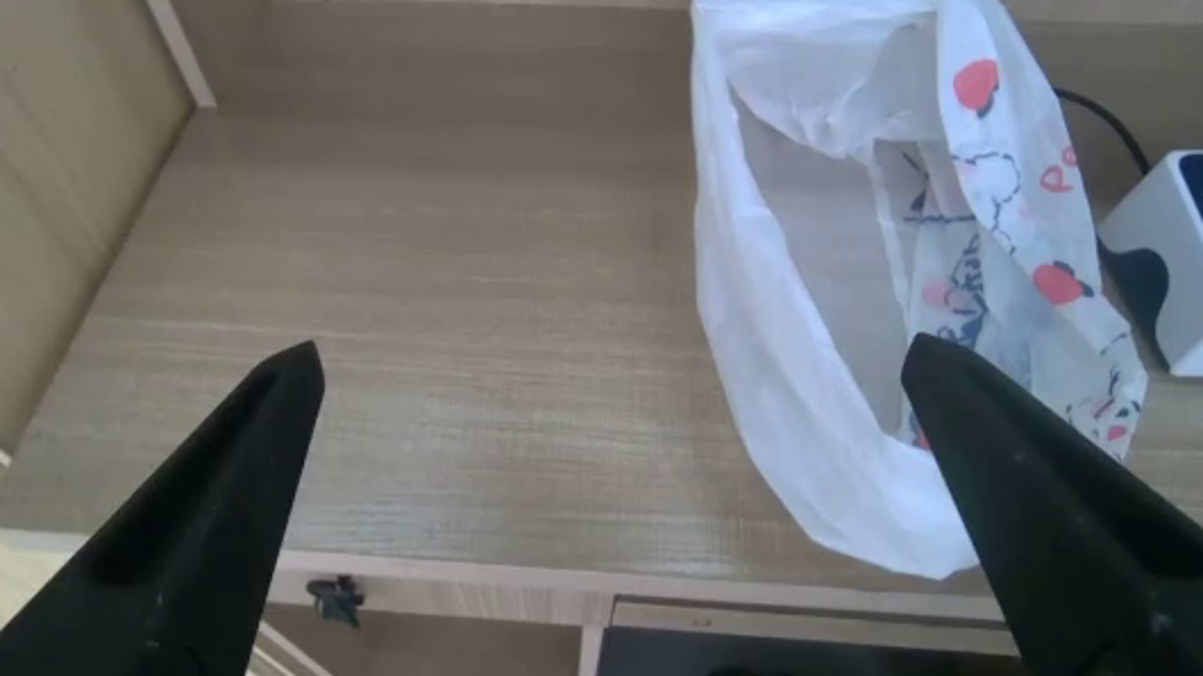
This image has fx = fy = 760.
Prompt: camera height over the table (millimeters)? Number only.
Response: 334

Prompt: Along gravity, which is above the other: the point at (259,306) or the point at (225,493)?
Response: point at (225,493)

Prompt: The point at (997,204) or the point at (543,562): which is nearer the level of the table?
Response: point at (543,562)

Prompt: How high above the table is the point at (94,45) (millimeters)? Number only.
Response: 82

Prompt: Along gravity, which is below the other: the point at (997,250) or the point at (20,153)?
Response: point at (997,250)

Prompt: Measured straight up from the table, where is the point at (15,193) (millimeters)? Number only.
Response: 65

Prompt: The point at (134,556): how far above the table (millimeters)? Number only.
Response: 254

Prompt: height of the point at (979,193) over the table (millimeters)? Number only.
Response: 40

